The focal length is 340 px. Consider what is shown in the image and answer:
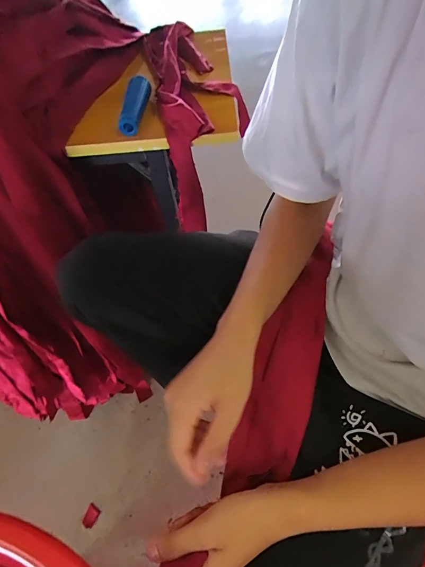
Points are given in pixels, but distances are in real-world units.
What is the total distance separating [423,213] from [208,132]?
13.14 inches

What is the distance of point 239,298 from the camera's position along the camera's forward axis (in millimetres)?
367

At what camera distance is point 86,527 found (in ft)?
2.683

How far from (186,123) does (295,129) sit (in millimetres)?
215

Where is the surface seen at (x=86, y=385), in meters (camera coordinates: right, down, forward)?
(-0.315, 0.256, 0.840)

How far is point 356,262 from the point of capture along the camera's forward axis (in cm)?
37.9

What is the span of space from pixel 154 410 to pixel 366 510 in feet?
2.477

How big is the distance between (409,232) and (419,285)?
5.3 centimetres

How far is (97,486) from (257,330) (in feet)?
2.546

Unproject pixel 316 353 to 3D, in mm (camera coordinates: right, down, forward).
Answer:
(128, 86, 412)

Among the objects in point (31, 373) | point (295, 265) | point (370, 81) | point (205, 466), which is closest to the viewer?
point (370, 81)

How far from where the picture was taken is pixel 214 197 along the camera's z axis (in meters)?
0.617

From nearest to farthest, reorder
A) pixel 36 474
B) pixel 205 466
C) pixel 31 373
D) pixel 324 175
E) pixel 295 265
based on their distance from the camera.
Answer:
pixel 205 466, pixel 324 175, pixel 295 265, pixel 31 373, pixel 36 474

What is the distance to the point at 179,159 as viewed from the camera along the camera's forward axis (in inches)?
20.67

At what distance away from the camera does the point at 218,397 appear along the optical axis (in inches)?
12.41

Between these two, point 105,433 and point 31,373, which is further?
point 105,433

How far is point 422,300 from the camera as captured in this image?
312mm

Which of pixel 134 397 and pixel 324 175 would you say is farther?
pixel 134 397

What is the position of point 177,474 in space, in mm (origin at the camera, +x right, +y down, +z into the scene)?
(-87, 474, 833)

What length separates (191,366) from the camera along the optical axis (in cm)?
34.5

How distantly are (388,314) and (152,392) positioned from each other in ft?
2.589

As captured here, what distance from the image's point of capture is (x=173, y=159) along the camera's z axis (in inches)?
20.60
